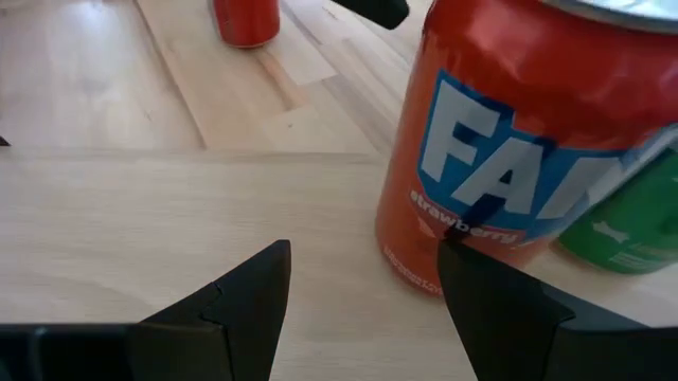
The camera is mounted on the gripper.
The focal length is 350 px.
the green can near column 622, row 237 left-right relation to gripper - right
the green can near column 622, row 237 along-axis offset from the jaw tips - 27 millimetres
